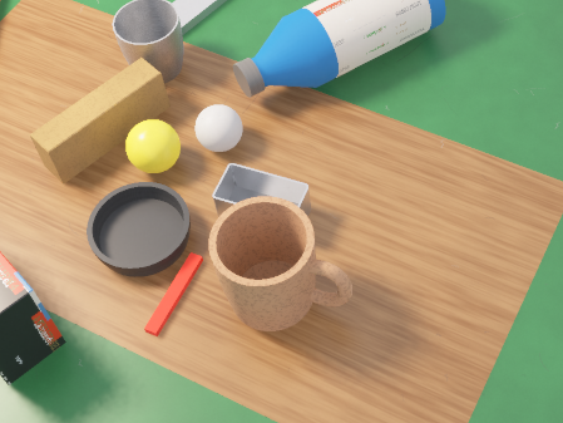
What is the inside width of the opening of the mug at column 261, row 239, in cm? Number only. 6.2
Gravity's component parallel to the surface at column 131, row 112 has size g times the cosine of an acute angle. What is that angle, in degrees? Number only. 0
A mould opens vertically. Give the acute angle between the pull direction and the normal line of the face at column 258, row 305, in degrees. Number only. 87
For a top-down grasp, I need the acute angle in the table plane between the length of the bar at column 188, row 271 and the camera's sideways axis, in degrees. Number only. 64
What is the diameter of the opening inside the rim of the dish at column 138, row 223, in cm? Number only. 6.9
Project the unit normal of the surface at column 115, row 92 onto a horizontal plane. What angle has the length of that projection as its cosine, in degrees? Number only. 90
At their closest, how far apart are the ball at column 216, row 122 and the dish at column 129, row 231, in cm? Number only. 4.8
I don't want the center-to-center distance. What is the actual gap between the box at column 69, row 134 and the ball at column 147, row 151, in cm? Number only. 1.7
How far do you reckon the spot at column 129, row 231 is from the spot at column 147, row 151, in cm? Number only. 6.3
